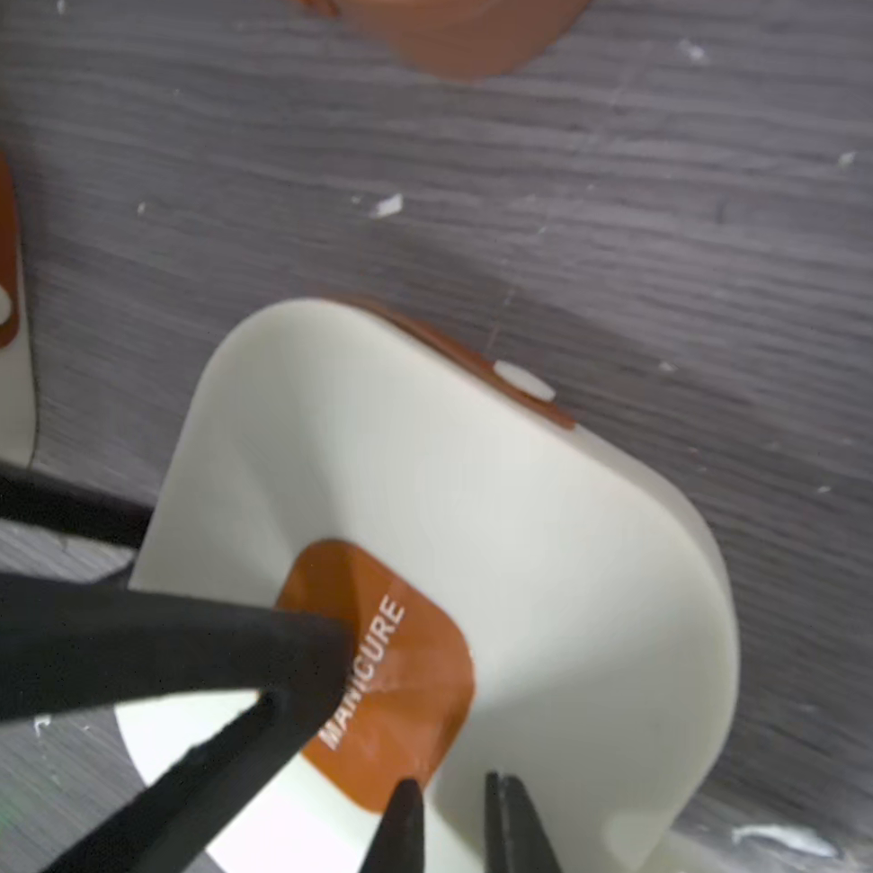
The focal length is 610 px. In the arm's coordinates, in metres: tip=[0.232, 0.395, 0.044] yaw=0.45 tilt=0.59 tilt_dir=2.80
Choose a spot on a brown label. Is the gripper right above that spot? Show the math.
Brown label: pixel (384, 664)
Going straight down, the gripper lands at: (544, 722)
Offset right in the image ≈ -0.016 m
Offset up in the image ≈ 0.019 m
Image right, in the arm's axes = (cos(yaw), sin(yaw)) = (cos(0.45), sin(0.45)) = (0.900, 0.435)
Image up, in the arm's axes = (-sin(yaw), cos(yaw)) = (-0.435, 0.900)
Move = offset right * image right + offset up * image up = -0.016 * (0.900, 0.435) + 0.019 * (-0.435, 0.900) = (-0.023, 0.010) m
New position = tip + move = (0.232, 0.395) + (-0.023, 0.010) = (0.209, 0.405) m
Distance to move = sqrt((-0.023)^2 + 0.010^2) = 0.025 m
Lined up (within 0.02 m)? 0.025 >= 0.02, so no
